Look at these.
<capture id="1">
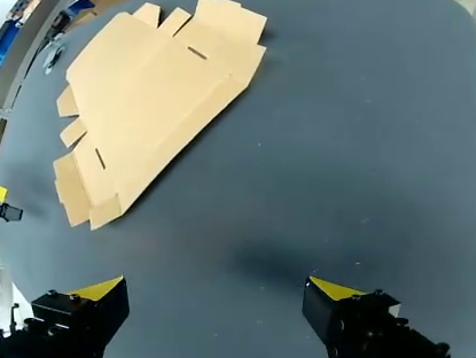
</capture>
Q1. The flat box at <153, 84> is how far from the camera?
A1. 29.5 cm

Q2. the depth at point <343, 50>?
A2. 22.4 cm

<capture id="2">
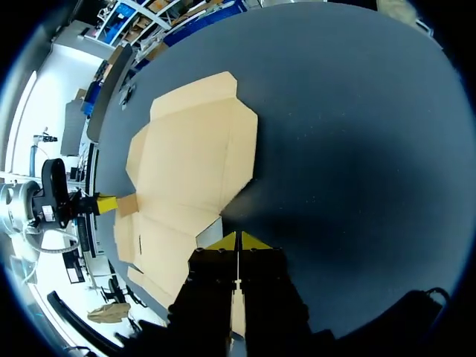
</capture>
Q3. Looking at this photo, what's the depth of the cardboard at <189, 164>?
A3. 19.2 cm

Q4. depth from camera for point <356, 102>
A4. 11.0 cm

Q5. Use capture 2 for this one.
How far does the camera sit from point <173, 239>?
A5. 20.1 cm

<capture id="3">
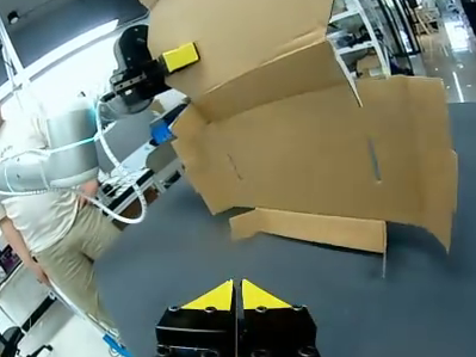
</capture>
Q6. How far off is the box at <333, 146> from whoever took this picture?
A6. 20.9 cm

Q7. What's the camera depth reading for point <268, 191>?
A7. 30.8 cm

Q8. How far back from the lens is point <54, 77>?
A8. 248.7 cm

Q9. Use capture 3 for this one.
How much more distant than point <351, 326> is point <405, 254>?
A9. 2.9 cm

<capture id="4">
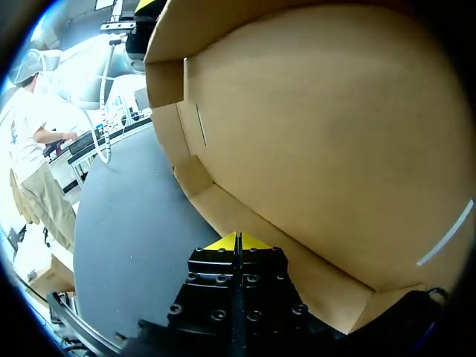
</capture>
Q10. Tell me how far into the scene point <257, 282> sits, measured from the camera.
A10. 6.1 cm

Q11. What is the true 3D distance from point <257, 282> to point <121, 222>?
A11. 15.4 cm

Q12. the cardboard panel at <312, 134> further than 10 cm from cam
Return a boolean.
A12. false

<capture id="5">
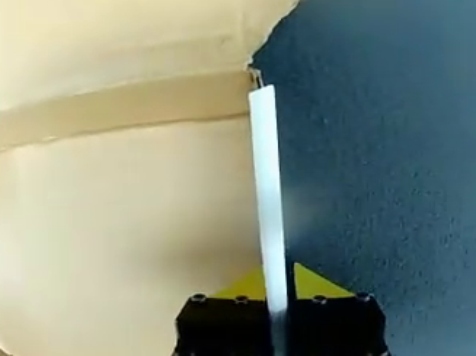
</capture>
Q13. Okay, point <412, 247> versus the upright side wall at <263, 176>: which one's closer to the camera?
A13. the upright side wall at <263, 176>

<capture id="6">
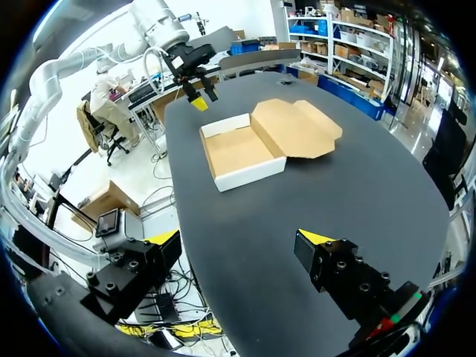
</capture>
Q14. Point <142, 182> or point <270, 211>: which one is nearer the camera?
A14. point <270, 211>

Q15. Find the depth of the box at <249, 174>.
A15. 29.5 cm

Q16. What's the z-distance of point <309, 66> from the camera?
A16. 221.6 cm

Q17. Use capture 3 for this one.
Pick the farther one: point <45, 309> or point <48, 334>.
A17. point <45, 309>

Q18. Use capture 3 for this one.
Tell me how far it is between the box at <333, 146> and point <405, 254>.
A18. 14.2 cm

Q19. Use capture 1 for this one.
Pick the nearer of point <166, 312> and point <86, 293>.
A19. point <86, 293>

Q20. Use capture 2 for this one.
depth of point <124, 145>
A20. 31.9 cm

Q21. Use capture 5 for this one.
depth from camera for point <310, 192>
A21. 10.5 cm

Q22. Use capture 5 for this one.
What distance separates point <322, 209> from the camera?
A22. 10.5 cm

